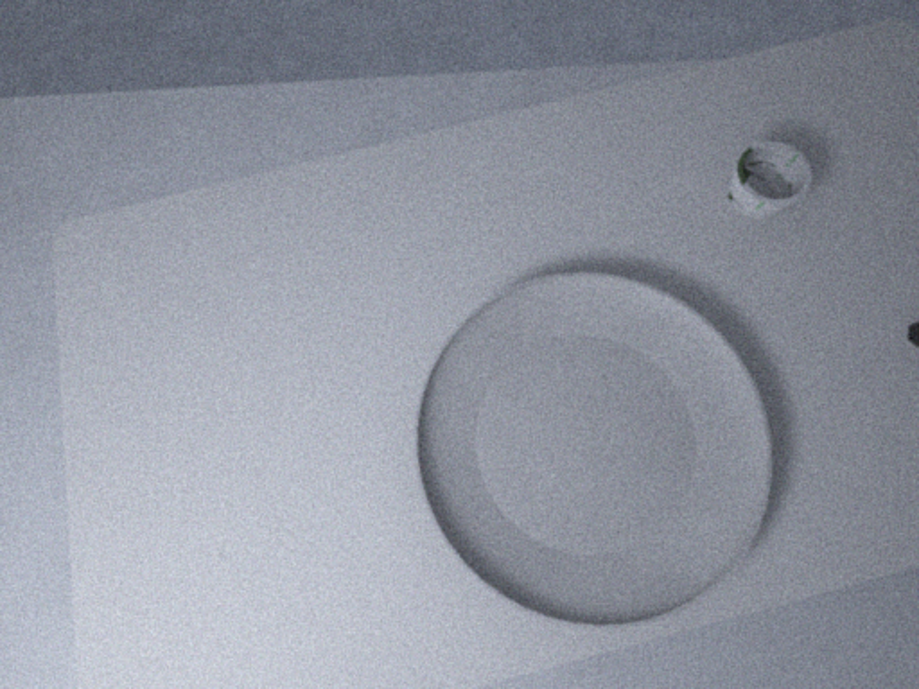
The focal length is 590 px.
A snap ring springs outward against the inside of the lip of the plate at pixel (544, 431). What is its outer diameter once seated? About 20 cm
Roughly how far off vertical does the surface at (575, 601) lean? About 65 degrees
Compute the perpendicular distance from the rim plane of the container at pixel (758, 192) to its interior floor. About 2 cm
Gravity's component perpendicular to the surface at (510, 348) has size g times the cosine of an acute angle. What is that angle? About 13 degrees
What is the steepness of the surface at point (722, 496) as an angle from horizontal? About 18 degrees
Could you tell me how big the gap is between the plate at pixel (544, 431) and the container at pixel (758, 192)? About 8 cm
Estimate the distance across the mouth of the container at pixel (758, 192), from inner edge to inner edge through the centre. About 4 cm
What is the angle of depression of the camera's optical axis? About 73 degrees
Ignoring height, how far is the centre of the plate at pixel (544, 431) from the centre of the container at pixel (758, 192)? About 21 cm
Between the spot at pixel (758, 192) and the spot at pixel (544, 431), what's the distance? About 22 cm
